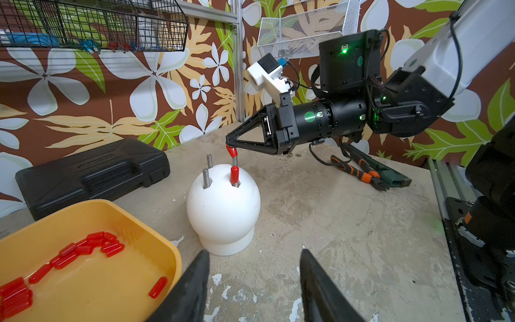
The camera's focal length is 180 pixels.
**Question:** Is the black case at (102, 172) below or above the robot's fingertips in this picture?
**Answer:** In the picture, the black case at (102, 172) is above the robot's fingertips.

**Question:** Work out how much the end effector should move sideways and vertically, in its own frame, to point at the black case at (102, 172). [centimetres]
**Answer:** Aligning the claw with the black case at (102, 172) in the tool frame takes 32.0 centimetres to the left and 10.8 centimetres down.

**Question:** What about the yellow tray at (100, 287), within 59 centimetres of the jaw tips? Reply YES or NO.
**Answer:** YES

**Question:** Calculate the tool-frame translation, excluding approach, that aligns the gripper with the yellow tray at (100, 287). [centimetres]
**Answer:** You'd move 20.8 centimetres to the left and 16.7 centimetres down.

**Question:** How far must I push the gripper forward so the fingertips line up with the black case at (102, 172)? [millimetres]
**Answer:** About 262 millimetres, forward only.

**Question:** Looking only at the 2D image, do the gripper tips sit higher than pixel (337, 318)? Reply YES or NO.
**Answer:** YES.

